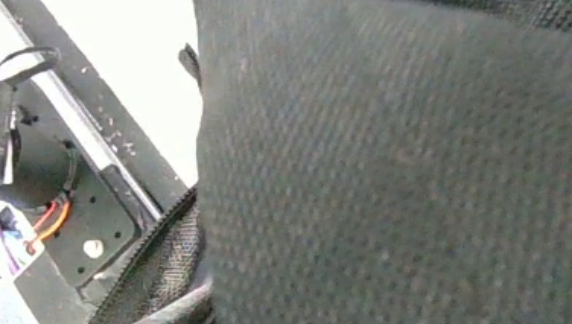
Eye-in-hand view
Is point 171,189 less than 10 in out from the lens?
No.

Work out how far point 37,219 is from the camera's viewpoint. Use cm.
58.7 cm.

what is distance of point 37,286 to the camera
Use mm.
582 mm.

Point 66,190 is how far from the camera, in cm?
58.1 cm.

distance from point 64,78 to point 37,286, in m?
0.184 m.

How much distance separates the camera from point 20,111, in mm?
618 mm.

